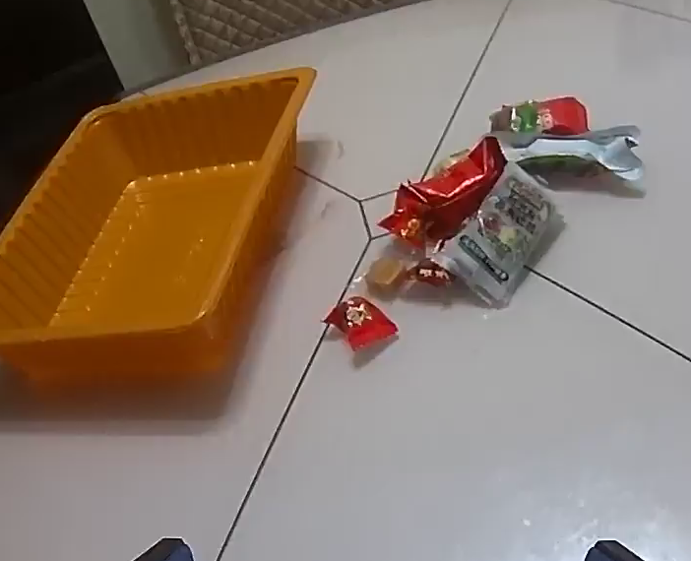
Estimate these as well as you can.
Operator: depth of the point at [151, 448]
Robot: Close to 0.412 m.
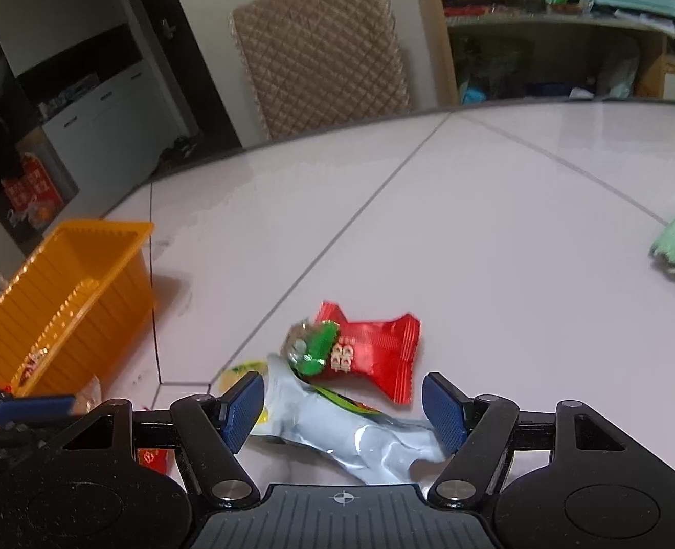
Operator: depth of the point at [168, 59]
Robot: Close to 2.533 m.
